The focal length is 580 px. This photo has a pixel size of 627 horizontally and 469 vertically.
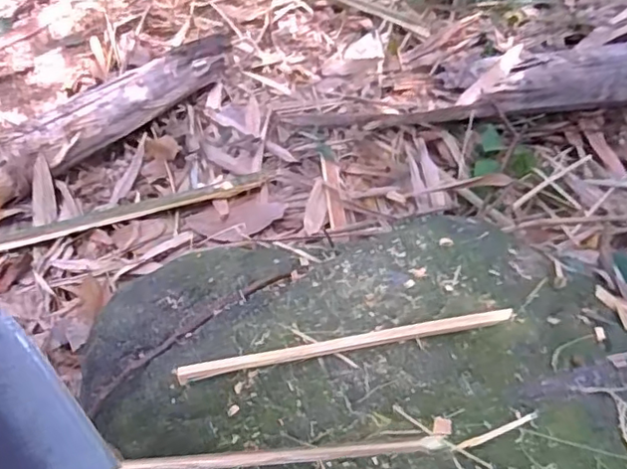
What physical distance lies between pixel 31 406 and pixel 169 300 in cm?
30.1

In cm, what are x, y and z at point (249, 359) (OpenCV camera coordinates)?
(-4.4, 8.5, 38.6)

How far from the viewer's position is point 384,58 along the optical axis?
3.687 feet

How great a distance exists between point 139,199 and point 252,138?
0.655 feet

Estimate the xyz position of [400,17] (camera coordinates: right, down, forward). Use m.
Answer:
(0.152, -0.396, 1.184)

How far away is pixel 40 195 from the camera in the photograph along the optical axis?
862 mm

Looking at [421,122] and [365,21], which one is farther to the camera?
[365,21]

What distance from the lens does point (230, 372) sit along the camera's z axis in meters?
0.394

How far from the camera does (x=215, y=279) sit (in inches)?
19.41

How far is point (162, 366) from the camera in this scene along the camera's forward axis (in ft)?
1.399

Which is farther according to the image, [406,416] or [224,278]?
[224,278]

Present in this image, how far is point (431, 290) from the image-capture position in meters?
0.426

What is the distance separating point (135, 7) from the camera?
117.5cm

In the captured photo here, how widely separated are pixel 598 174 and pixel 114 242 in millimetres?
717

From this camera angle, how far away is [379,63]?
1106 mm

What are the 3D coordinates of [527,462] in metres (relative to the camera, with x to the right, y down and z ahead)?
(0.126, 0.137, 0.351)

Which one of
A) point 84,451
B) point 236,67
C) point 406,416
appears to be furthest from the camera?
point 236,67

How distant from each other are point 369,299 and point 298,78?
79.0 cm

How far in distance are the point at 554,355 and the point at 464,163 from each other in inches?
22.66

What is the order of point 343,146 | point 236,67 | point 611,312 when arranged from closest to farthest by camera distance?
point 611,312, point 343,146, point 236,67

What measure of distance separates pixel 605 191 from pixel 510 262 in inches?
20.59

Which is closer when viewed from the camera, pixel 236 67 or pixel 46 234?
pixel 46 234

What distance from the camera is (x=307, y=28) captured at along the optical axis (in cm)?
123.1
